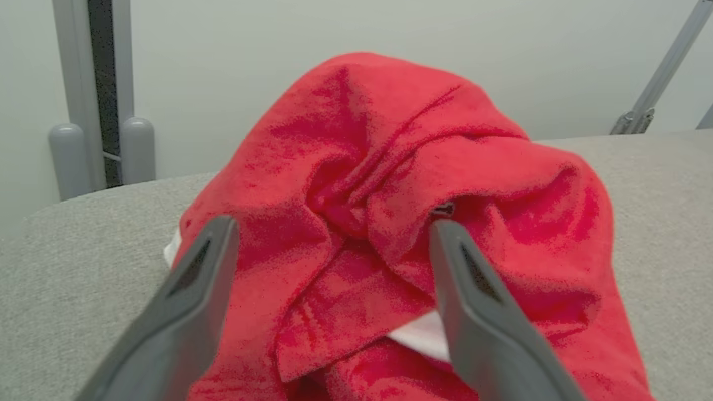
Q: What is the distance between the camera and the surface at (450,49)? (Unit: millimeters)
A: 741 mm
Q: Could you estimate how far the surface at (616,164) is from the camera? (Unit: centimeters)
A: 51.2 cm
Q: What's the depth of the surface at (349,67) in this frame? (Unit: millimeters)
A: 161 mm
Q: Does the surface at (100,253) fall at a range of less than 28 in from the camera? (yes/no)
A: yes
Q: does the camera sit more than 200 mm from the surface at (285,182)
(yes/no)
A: no
